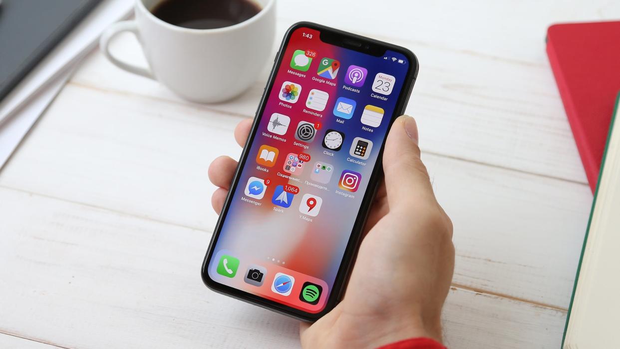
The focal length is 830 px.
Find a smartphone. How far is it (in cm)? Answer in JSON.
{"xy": [308, 171], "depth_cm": 40.7}
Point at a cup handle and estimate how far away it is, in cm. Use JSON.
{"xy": [112, 58], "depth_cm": 45.7}
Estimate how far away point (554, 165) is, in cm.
45.8
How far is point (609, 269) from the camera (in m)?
0.39
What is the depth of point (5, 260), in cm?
41.0
